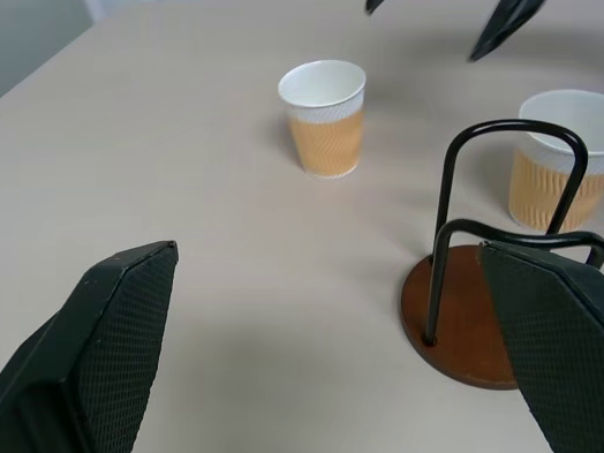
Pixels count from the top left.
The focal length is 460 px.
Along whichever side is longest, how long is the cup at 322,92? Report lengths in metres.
0.100 metres
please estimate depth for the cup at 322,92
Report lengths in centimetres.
39.6 centimetres
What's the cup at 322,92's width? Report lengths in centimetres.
6.2 centimetres
